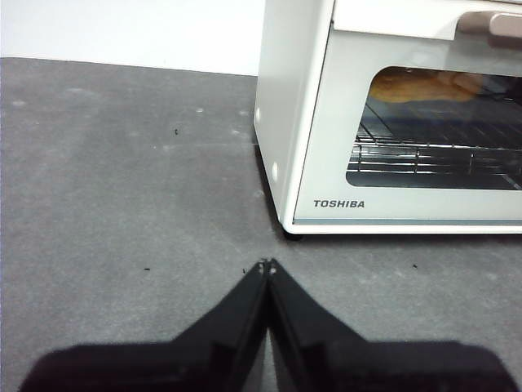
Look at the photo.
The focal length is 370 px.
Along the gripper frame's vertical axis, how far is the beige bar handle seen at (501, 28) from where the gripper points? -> Up by 8.6 centimetres
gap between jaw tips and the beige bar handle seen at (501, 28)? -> Around 18.5 centimetres
